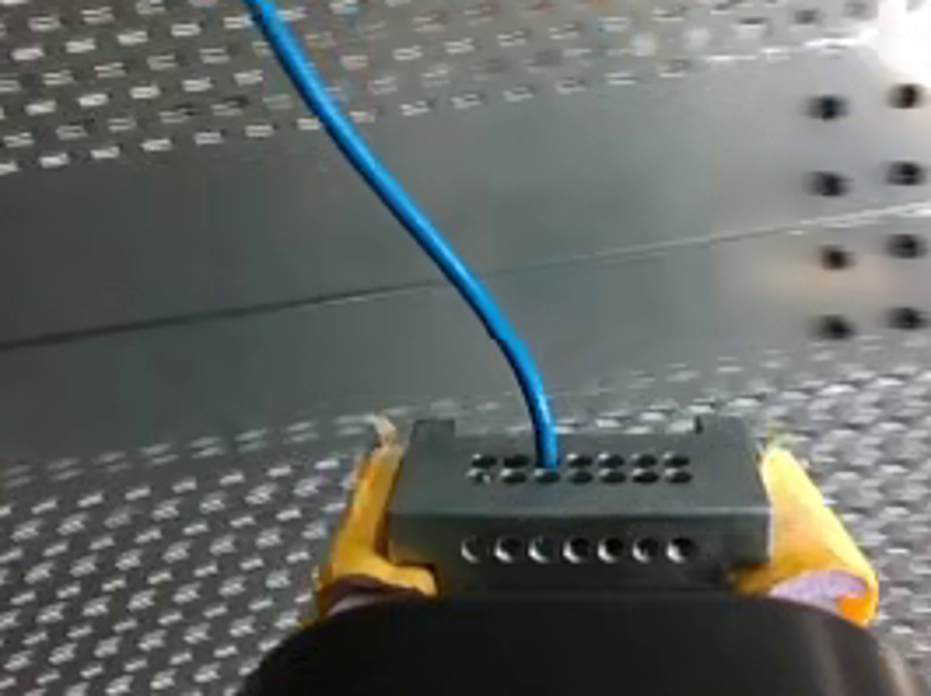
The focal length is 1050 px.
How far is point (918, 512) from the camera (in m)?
0.463
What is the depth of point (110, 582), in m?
0.457
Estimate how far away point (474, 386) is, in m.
0.439
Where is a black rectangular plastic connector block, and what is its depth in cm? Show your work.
Position in the image: (645, 519)
Opposite edges: (389, 507), (767, 503)
Span in the image = sqrt((767 - 389)^2 + (507 - 503)^2) = 378 px
Actual span ≈ 3.9 cm
Depth = focal length * actual span / span in the image = 1050 * 3.9 / 378 = 10.8 cm
